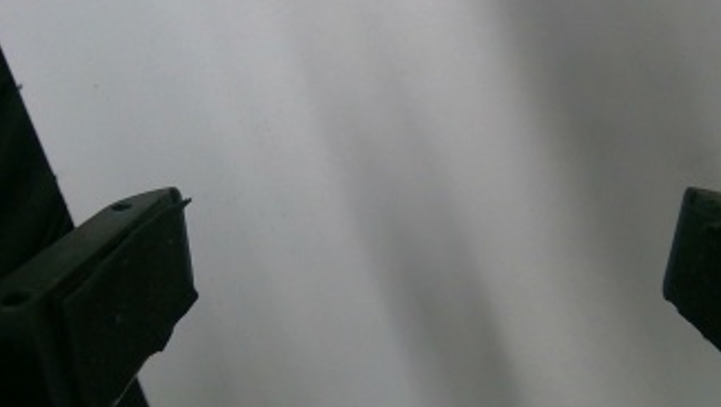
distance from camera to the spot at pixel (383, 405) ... 181 millimetres.
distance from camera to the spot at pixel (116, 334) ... 71 millimetres.
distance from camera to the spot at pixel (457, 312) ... 177 millimetres.
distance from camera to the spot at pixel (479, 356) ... 176 millimetres.
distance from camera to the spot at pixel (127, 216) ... 79 millimetres.
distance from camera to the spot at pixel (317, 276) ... 182 millimetres.
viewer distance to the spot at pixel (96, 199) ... 190 millimetres.
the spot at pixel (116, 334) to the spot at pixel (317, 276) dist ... 113 millimetres.
